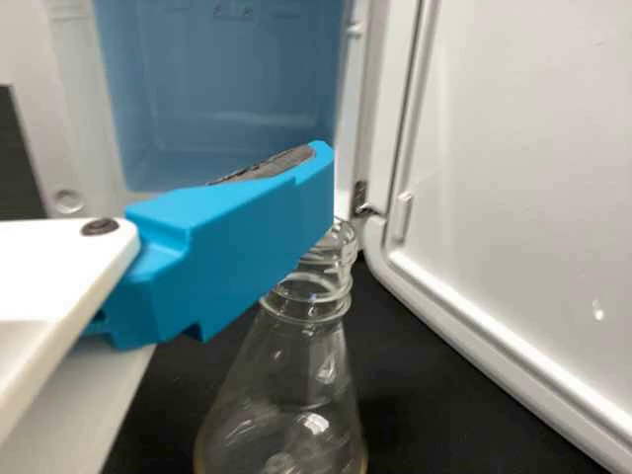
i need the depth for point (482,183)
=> 232 millimeters
